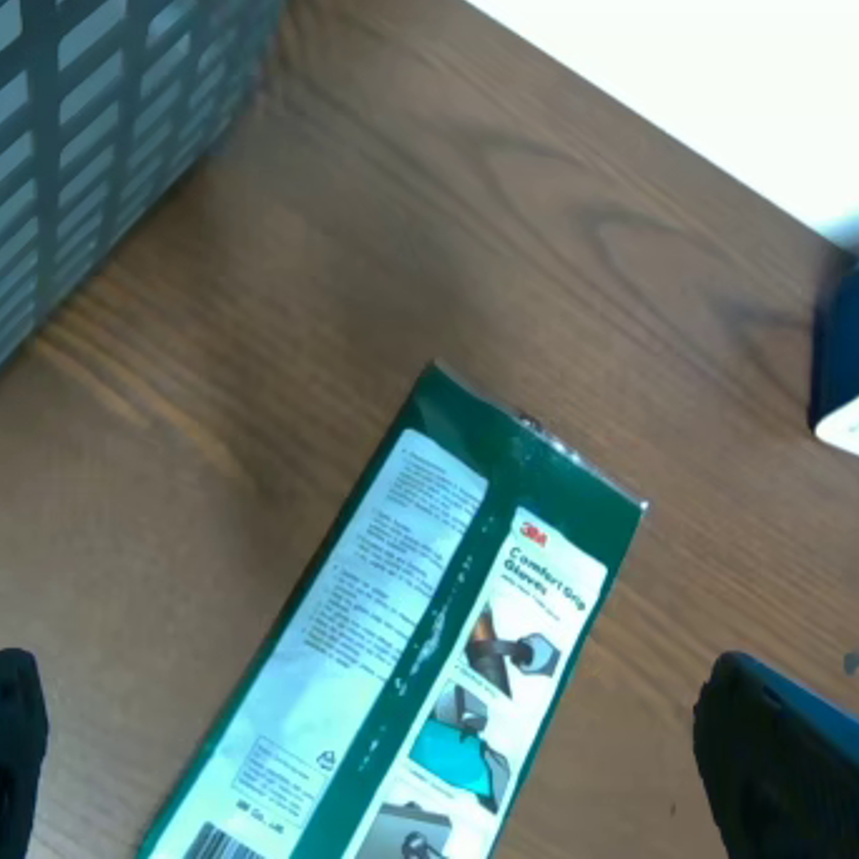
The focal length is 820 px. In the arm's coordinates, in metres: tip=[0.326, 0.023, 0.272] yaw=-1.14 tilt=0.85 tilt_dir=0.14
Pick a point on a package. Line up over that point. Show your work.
Package: pixel (367, 754)
Where the gripper would land: (158, 700)
Gap right in the image ≈ 0.089 m
Gap up in the image ≈ -0.022 m
Image right, in the arm's axes = (cos(yaw), sin(yaw)) = (cos(-1.14), sin(-1.14)) = (0.418, -0.909)
Image up, in the arm's axes = (-sin(yaw), cos(yaw)) = (0.909, 0.418)
Move = gap right × image right + gap up × image up = 0.089 × (0.418, -0.909) + (-0.022) × (0.909, 0.418) = (0.017, -0.090) m
Goal = tip + move = (0.326, 0.023) + (0.017, -0.090) = (0.343, -0.067) m
Distance to move = √(0.017² + (-0.090)²) = 0.092 m
Already lined up (within 0.02 m)? 0.092 ≥ 0.02, so no
